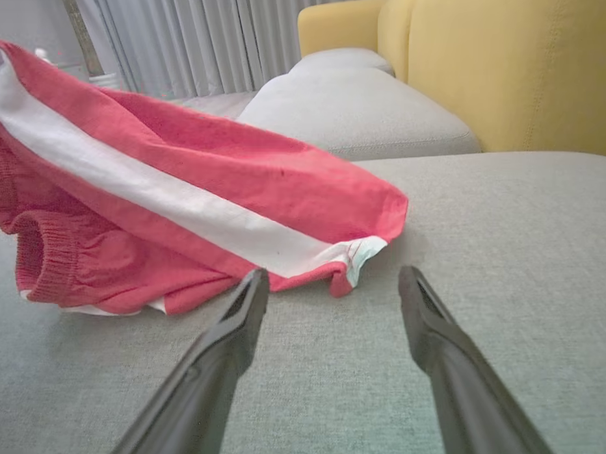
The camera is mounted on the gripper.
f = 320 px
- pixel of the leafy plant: not found
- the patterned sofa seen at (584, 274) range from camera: not found
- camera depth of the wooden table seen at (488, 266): no wooden table in this image
